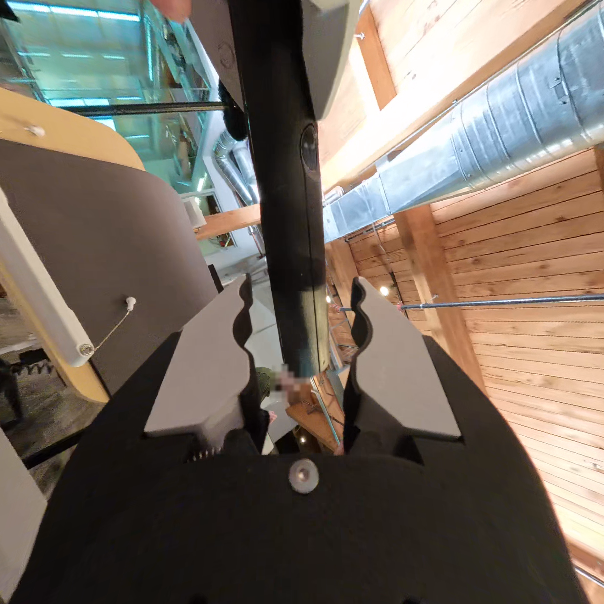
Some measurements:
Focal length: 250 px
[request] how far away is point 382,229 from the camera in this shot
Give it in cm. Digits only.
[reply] 301.7
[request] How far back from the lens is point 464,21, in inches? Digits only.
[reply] 69.8
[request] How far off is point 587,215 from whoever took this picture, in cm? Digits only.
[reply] 166.4
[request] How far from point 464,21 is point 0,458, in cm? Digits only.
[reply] 302.8
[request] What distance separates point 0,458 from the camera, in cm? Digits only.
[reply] 34.6
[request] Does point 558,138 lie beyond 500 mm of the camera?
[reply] yes
